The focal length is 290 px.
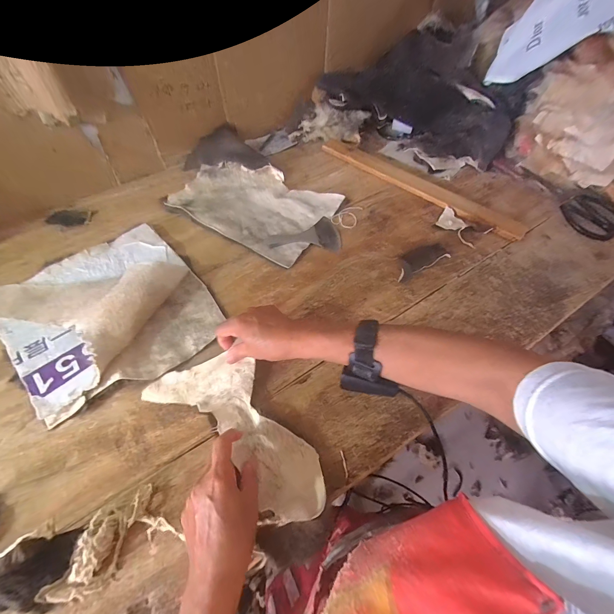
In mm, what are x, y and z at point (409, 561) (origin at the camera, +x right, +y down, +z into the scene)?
(70, 173, 196)

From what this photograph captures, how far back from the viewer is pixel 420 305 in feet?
1.59

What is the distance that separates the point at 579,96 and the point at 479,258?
423 mm

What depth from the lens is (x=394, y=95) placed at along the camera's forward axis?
0.74 metres

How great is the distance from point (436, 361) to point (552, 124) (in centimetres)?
72.4

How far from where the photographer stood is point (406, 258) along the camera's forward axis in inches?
20.83

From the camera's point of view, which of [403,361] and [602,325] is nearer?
[403,361]

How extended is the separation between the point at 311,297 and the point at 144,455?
0.32 m

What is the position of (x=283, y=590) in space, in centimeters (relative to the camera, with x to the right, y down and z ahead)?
(-4.8, 56.6, 57.6)

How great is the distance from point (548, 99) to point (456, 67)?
22.4 centimetres

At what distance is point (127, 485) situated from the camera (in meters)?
0.35

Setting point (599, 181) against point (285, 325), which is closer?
point (285, 325)

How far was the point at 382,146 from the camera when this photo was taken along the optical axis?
76.4cm

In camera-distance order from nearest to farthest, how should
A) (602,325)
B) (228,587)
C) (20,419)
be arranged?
(228,587)
(20,419)
(602,325)

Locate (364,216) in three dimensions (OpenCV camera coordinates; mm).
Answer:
(121, -193, 611)

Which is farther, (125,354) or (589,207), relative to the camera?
(589,207)

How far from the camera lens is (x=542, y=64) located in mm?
626

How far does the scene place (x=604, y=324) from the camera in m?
1.22

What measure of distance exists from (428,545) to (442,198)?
24.47 inches

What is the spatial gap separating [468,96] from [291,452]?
0.87 m

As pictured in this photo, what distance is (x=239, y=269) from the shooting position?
529mm

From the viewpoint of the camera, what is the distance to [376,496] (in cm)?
118.2

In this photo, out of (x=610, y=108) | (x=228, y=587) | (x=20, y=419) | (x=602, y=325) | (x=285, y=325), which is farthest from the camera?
(x=602, y=325)
